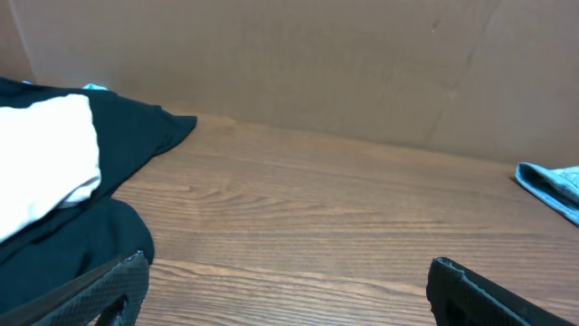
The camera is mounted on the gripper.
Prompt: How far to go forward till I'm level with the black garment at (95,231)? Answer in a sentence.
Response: Moving straight along its axis, the tool tip reaches the level of the black garment at (95,231) after 15.4 centimeters.

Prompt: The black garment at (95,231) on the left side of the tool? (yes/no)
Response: yes

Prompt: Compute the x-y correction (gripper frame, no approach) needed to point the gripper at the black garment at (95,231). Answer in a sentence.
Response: The sideways and vertical offset from the gripper's axis to the black garment at (95,231) is 18.9 centimeters to the left and 11.1 centimeters down.

